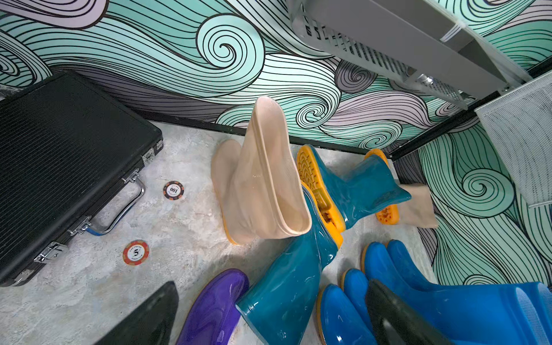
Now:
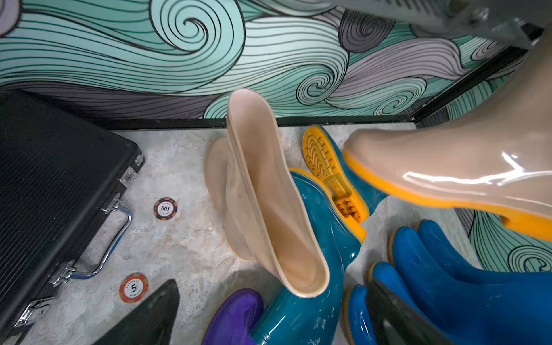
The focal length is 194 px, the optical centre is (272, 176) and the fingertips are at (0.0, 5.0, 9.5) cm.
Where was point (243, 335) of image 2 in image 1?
[229, 305]
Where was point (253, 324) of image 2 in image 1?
[238, 297]
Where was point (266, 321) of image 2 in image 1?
[252, 294]
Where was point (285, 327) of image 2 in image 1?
[267, 303]
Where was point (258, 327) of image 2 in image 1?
[244, 298]
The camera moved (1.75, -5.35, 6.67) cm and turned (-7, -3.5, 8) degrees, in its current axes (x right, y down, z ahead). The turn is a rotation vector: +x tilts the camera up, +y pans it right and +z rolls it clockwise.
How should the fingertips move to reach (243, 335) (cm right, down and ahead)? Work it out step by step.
Same point in image 1: (229, 305)
Lens distortion: small
With the camera's turn undone = (229, 305) rotated by (7, 3.5, -8) degrees = (259, 276)
Disparity in y = 276 - 335 = -59 px
Pixels from centre = 276 - 176 = 100 px
Depth = (focal length * move down - pixels from centre * move ahead) / disparity = (194 * (-5.35) - 100 * 6.67) / (-59) = (-1037.9 - 667) / (-59) = -1704.9 / (-59) = 28.9 cm
Right of the camera: about -4.3 cm
Down from the camera: about 22.2 cm
Offset = (right, down, depth) - fingertips = (-4.3, 22.2, 28.9) - (0.0, 5.0, 9.5) = (-4.3, 17.2, 19.4) cm
Would the fingertips close on that exact spot? no
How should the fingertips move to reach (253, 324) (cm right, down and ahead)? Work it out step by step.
Same point in image 1: (238, 297)
Lens distortion: small
With the camera's turn undone = (238, 297) rotated by (7, 3.5, -8) degrees = (266, 268)
Disparity in y = 268 - 324 = -56 px
Pixels from centre = 268 - 176 = 92 px
Depth = (focal length * move down - pixels from centre * move ahead) / disparity = (194 * (-5.35) - 92 * 6.67) / (-56) = (-1037.9 - 613.64) / (-56) = -1651.54 / (-56) = 29.5 cm
Right of the camera: about -2.9 cm
Down from the camera: about 21.2 cm
Offset = (right, down, depth) - fingertips = (-2.9, 21.2, 29.5) - (0.0, 5.0, 9.5) = (-2.9, 16.2, 20.0) cm
Would the fingertips close on that exact spot? no
